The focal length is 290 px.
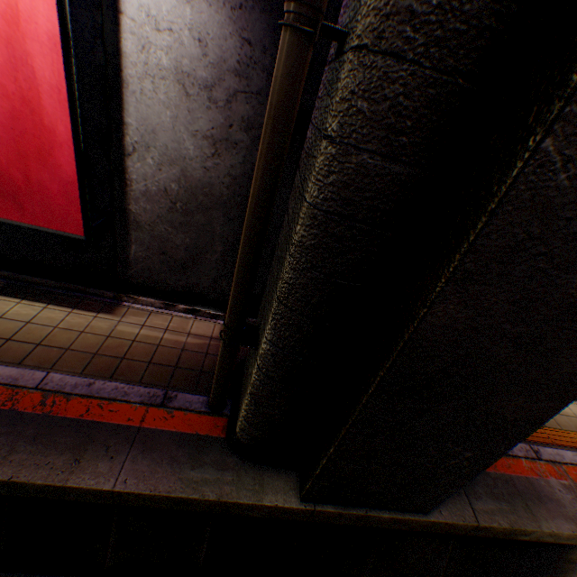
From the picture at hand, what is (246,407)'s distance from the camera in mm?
3021

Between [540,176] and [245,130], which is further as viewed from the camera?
[245,130]

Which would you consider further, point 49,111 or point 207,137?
point 207,137

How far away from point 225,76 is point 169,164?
125 centimetres

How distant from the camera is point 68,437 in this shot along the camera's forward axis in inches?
117

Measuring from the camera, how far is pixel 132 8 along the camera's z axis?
2.92 meters

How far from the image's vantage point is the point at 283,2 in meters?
2.93

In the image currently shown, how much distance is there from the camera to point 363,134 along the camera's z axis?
1.55 m

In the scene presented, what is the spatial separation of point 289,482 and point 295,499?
0.52ft

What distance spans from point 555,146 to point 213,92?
3355mm

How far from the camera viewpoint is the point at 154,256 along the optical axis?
175 inches

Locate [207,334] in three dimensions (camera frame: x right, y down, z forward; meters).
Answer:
(-1.30, 0.73, 4.65)

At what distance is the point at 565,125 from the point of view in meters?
1.16

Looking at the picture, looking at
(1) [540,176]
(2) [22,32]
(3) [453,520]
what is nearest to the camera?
(1) [540,176]

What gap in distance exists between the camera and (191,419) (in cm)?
346

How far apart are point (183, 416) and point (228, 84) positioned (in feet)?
12.9

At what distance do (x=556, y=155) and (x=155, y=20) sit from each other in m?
3.77

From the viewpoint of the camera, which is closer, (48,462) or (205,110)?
(48,462)

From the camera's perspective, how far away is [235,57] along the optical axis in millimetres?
3158

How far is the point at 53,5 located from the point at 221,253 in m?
2.90

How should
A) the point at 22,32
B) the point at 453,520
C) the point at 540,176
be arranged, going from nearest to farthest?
1. the point at 540,176
2. the point at 22,32
3. the point at 453,520

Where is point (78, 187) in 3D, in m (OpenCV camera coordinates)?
(-2.35, -1.14, 3.23)

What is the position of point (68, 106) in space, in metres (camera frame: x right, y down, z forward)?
(-2.14, -1.77, 2.81)
